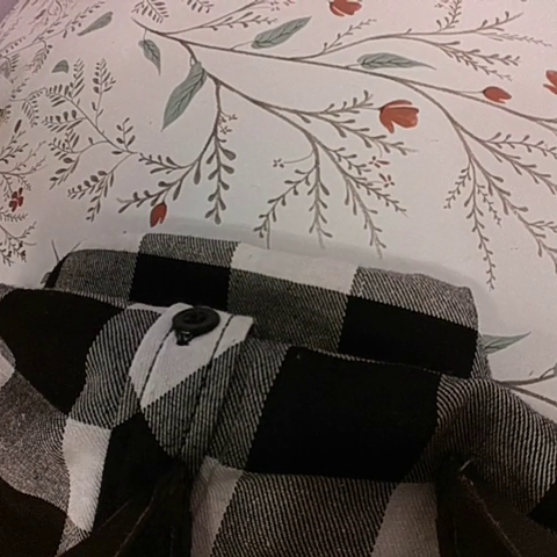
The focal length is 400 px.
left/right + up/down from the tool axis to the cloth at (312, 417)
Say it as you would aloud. zero centimetres to the left / two centimetres up
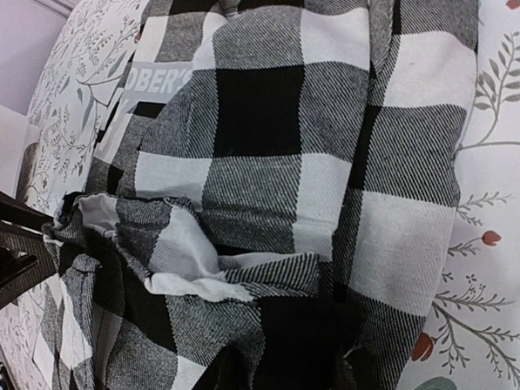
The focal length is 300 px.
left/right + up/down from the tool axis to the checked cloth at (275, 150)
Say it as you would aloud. zero centimetres to the left / six centimetres up
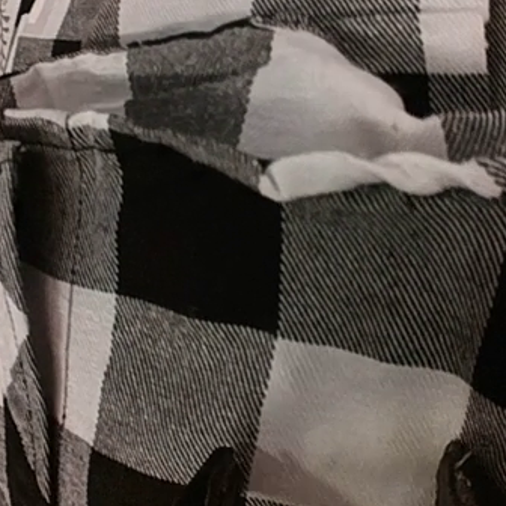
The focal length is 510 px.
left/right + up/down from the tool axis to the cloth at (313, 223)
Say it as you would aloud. zero centimetres to the left / five centimetres up
